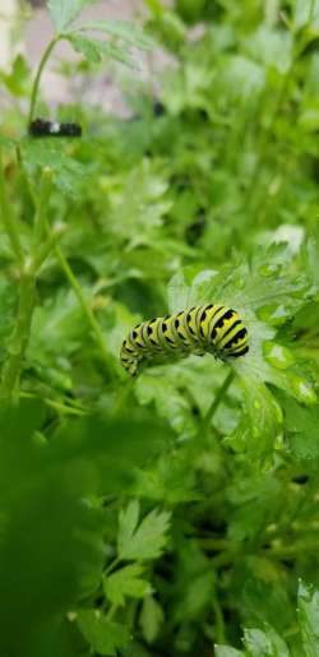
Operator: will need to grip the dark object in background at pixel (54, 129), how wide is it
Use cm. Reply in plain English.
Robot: I'd estimate 0.5 cm.
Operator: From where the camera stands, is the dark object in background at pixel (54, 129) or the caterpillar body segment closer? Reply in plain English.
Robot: It's the caterpillar body segment.
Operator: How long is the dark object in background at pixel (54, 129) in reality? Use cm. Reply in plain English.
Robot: 1.8 cm.
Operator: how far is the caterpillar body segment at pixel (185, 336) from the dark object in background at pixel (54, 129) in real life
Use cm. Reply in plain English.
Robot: Just about 10.2 cm.
